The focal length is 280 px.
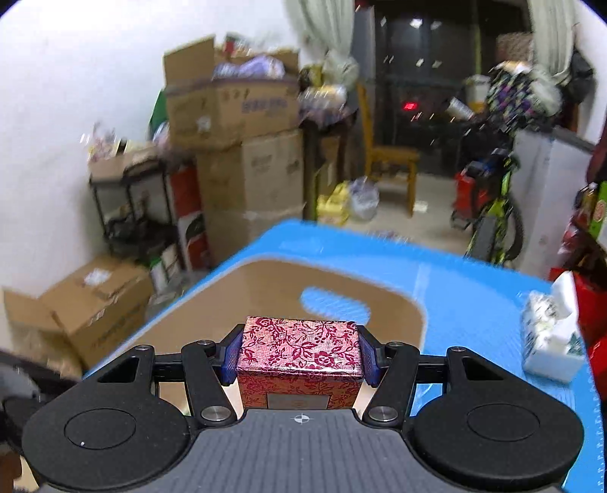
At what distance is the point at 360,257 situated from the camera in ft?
1.76

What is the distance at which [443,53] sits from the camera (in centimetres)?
202.3

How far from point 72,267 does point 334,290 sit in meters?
1.20

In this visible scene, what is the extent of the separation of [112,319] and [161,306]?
0.601 ft

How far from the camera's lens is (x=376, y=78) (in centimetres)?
195.6

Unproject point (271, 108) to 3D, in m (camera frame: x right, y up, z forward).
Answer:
(-0.111, 0.575, 0.908)

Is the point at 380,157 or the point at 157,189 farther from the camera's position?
the point at 380,157

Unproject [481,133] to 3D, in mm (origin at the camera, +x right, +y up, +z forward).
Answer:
(814, 607, 990)

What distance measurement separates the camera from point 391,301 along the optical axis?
0.854 feet

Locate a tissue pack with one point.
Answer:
(550, 338)

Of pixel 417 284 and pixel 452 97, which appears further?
pixel 452 97

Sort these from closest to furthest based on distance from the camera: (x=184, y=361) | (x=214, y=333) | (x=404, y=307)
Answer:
(x=184, y=361) → (x=404, y=307) → (x=214, y=333)

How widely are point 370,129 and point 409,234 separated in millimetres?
807

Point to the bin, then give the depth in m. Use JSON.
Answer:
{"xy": [342, 281], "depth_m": 0.284}

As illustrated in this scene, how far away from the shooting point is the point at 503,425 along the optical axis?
0.144 feet

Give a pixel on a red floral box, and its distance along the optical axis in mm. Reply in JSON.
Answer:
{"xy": [300, 351], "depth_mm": 103}

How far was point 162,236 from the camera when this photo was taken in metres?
1.00

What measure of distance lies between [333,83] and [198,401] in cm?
186.9

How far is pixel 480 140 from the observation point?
108.0 centimetres

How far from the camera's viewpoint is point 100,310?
2.390 ft
